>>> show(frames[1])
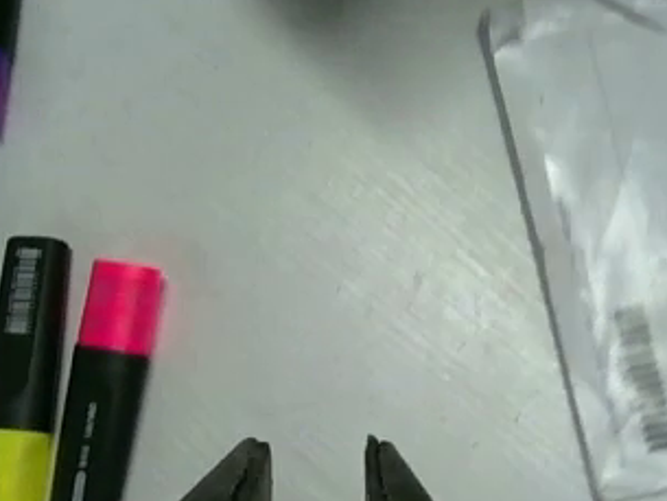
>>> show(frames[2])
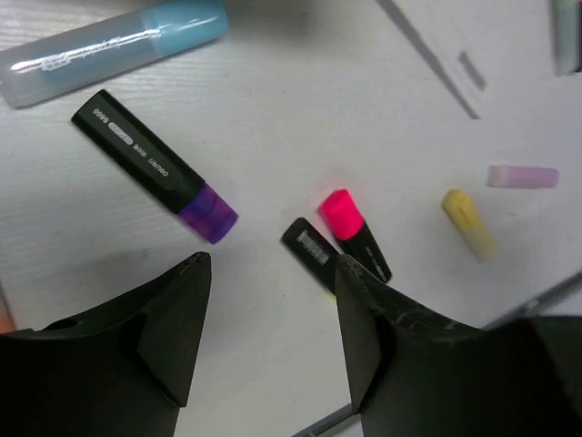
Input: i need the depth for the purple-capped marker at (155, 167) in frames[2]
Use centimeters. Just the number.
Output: 19.7
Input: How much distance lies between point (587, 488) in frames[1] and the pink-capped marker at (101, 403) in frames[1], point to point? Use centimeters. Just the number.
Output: 17.3
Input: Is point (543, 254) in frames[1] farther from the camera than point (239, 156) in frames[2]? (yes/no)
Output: Yes
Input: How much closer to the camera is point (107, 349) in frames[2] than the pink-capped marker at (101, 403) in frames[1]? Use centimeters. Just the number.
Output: 23.7
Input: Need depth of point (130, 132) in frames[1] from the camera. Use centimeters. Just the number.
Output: 34.4
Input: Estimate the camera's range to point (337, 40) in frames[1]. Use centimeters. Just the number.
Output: 34.2
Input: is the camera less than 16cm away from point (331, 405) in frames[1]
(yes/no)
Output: No
